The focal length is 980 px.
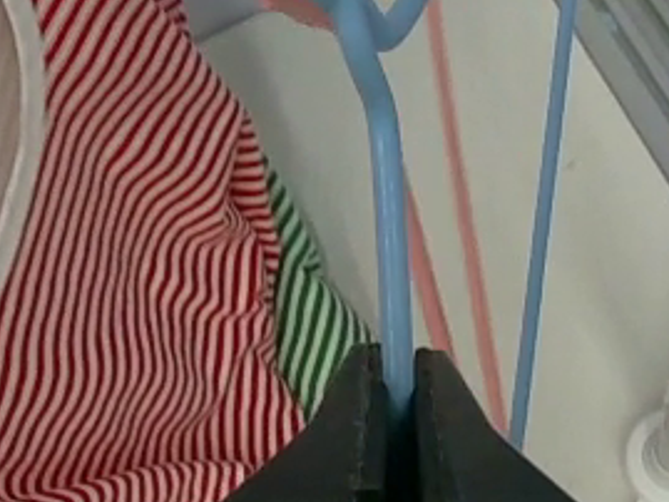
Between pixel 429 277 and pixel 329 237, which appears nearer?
pixel 429 277

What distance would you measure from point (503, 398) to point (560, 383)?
35mm

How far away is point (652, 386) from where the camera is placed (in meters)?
0.561

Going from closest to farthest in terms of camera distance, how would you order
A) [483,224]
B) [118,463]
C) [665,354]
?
[118,463] < [665,354] < [483,224]

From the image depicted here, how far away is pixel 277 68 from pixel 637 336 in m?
0.317

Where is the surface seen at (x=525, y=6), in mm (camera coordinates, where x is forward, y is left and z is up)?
(676, -135, 173)

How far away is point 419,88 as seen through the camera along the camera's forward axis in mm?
671

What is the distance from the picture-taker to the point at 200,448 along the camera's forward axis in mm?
510

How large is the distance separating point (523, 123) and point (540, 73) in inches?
1.56

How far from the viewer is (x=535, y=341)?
58.8cm

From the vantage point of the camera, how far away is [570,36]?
65.0 cm

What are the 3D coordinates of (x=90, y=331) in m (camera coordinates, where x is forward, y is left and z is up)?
(0.443, 0.107, -0.036)

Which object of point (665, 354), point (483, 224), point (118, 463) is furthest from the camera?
point (483, 224)

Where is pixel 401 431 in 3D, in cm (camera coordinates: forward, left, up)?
(11.2, -0.8, -2.1)

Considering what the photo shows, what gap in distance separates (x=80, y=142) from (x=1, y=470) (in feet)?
0.461

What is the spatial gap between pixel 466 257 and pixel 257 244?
142 millimetres

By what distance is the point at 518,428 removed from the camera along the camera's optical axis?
56.8 cm

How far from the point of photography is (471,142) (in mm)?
648

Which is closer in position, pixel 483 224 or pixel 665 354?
pixel 665 354

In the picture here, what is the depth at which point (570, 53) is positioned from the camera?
0.654 meters

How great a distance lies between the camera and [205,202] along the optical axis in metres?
0.493

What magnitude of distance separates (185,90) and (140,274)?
0.090m
